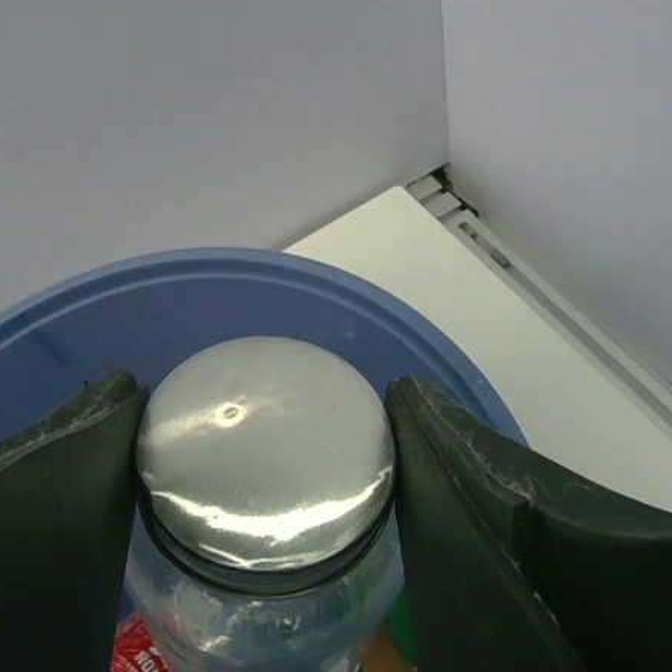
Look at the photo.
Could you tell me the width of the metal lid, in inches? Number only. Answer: 1.9
